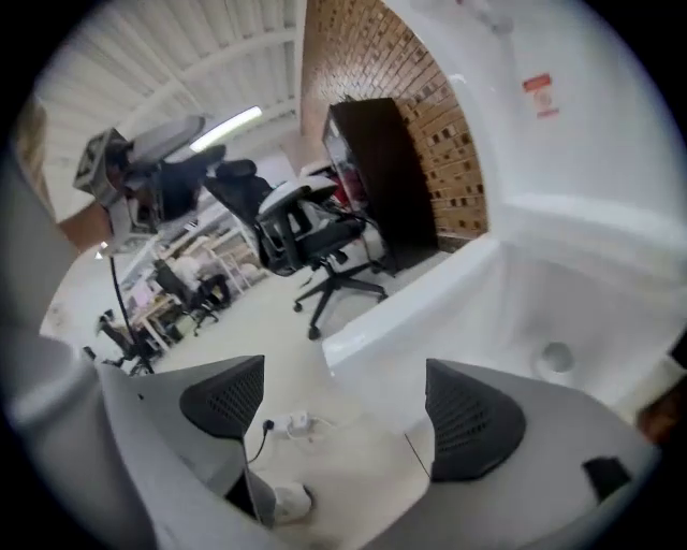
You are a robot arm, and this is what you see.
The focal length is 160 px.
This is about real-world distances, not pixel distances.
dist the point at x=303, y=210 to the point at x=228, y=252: 2.970 metres.
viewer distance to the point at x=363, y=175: 0.755 metres.
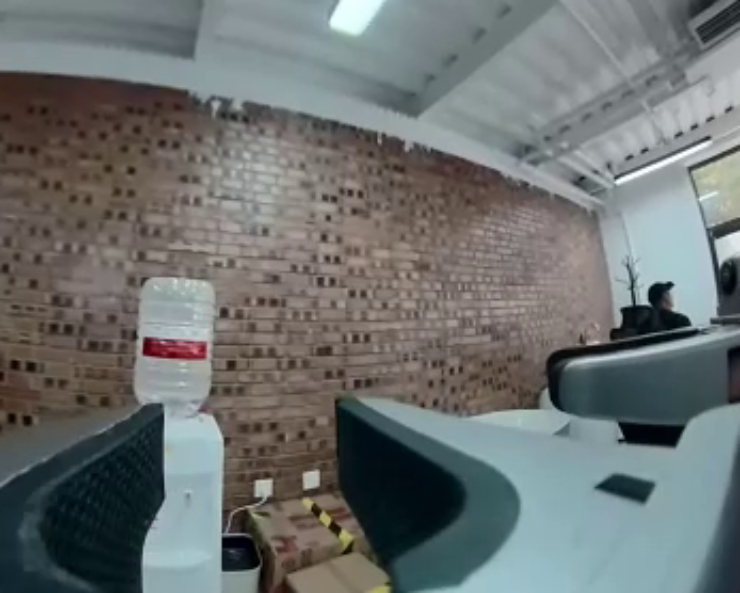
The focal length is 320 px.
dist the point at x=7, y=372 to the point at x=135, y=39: 1.994 metres.
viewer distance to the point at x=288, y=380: 1.565 metres.
